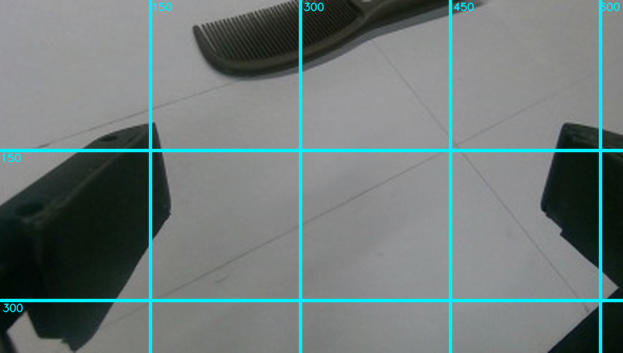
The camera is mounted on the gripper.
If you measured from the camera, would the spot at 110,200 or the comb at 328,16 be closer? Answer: The spot at 110,200
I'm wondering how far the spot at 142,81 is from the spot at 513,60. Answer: About 9.6in
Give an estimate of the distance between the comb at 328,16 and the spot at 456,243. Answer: About 6.4in
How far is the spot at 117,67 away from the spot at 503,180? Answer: About 8.9in
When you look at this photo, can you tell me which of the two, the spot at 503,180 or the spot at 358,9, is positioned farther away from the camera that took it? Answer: The spot at 358,9
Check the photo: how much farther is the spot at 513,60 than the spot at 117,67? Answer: About 1.8in
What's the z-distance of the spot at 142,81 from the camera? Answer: About 8.3in
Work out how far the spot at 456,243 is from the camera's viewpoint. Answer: About 7.5in
